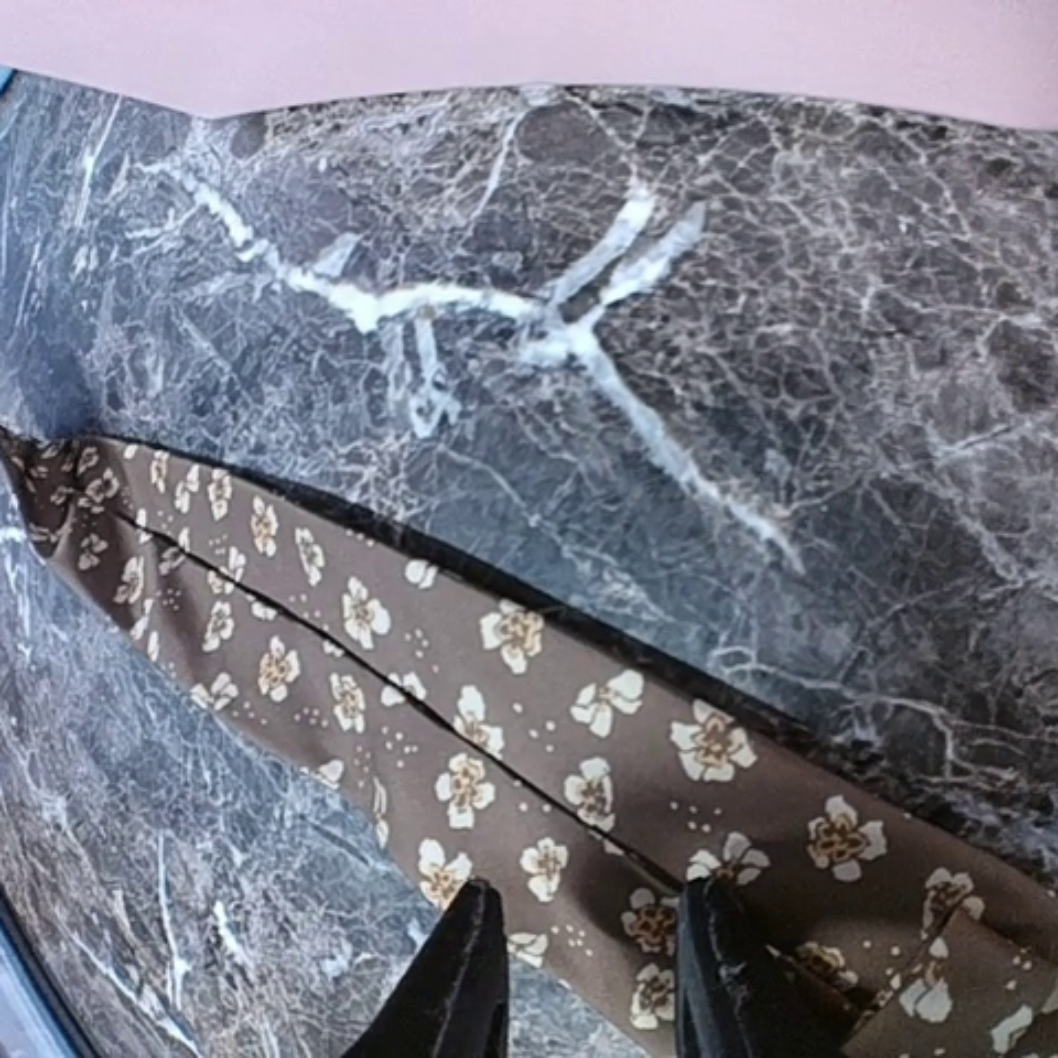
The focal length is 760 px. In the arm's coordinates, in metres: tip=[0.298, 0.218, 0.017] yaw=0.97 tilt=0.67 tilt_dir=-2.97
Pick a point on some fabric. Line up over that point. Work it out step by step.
Fabric: pixel (510, 754)
Spot straight below the gripper: (618, 892)
Gap right in the picture ~ -0.019 m
Gap up in the picture ~ 0.019 m
Picture right, in the arm's axes = (cos(yaw), sin(yaw)) = (cos(0.97), sin(0.97)) = (0.565, 0.825)
Picture up, in the arm's axes = (-sin(yaw), cos(yaw)) = (-0.825, 0.565)
Move = gap right * picture right + gap up * picture up = -0.019 * (0.565, 0.825) + 0.019 * (-0.825, 0.565) = (-0.026, -0.005) m
Goal = tip + move = (0.298, 0.218) + (-0.026, -0.005) = (0.272, 0.213) m
Distance to move = sqrt((-0.026)**2 + (-0.005)**2) = 0.026 m
Lined up before moving (within 0.02 m)? 0.026 >= 0.02, so no
